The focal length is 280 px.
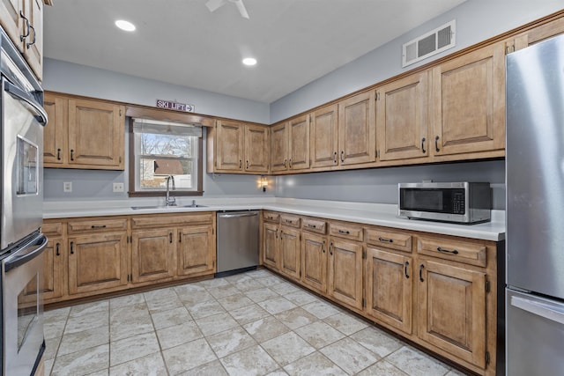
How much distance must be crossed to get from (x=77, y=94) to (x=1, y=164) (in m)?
2.93

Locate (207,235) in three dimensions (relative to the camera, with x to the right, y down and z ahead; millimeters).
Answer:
(-966, 617, 3615)

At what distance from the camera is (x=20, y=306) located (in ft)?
3.45

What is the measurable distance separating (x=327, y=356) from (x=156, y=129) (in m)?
3.39

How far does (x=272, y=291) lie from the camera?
323 cm

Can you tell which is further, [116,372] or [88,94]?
[88,94]

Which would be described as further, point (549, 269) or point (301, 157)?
point (301, 157)

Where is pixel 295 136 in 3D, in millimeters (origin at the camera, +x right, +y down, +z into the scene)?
(195, -730, 3982)

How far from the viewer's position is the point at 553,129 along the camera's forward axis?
1268 mm

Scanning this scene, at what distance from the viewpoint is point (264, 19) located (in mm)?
2396

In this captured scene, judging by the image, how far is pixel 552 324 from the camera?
129 centimetres

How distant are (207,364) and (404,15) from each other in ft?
10.2

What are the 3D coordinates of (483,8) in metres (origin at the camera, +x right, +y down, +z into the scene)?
(1.48, -1.32, 2.05)

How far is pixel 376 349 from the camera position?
2.09 metres

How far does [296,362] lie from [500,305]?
4.33 ft

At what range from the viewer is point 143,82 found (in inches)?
143

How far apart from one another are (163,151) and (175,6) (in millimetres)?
2147

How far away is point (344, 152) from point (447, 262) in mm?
1622

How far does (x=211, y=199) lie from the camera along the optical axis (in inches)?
168

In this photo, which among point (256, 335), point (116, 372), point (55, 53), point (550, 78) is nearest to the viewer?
point (550, 78)

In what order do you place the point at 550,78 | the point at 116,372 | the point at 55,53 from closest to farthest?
the point at 550,78
the point at 116,372
the point at 55,53

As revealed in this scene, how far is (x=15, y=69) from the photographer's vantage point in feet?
3.34

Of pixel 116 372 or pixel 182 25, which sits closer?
pixel 116 372
